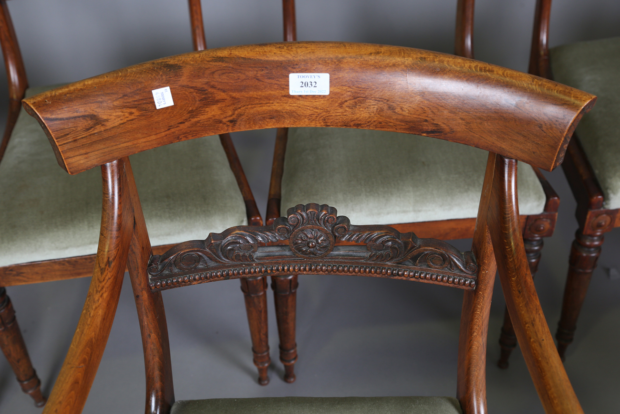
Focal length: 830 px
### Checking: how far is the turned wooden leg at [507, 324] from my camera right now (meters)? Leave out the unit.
1.48

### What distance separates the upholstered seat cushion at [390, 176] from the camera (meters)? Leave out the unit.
1.28

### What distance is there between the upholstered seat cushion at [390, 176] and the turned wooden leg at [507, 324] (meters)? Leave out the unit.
0.40

